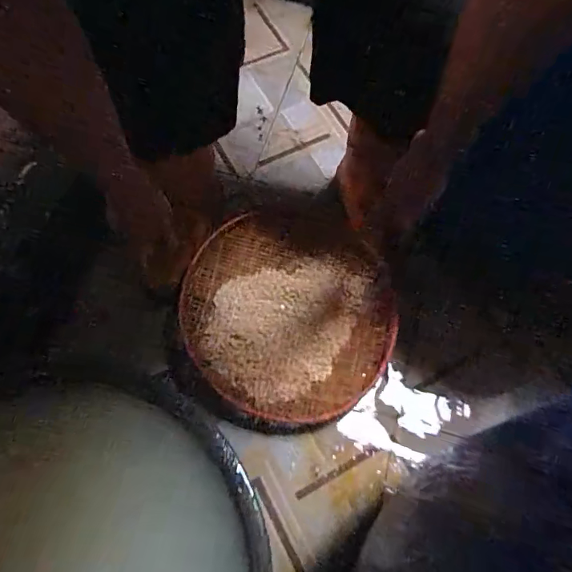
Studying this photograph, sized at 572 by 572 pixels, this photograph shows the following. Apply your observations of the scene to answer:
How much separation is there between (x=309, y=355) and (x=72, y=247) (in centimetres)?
47.9

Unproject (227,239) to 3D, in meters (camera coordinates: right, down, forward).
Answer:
(-0.115, -0.090, 0.881)

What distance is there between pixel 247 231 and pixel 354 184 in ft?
0.753

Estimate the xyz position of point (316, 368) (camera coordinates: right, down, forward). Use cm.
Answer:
(5.5, 14.5, 80.0)

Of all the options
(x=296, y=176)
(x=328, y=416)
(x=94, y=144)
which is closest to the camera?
(x=328, y=416)

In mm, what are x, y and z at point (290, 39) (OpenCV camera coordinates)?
(11, -628, 1145)

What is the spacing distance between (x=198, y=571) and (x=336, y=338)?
0.439m

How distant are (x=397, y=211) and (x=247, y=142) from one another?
0.426 m

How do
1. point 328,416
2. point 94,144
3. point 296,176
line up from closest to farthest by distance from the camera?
point 328,416 < point 94,144 < point 296,176

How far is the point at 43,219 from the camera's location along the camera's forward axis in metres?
0.806

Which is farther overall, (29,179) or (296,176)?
(296,176)

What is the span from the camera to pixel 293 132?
1055 mm

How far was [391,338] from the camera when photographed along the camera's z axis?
0.774m

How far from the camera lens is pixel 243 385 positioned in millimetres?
775

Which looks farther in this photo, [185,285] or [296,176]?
[296,176]

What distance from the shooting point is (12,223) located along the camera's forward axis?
2.560 feet

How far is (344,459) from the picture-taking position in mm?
771

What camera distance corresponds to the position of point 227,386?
2.539 ft

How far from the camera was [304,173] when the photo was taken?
3.376 ft

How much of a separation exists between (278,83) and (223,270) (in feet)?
1.948

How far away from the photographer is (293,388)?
0.782m

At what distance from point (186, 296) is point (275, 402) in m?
0.246
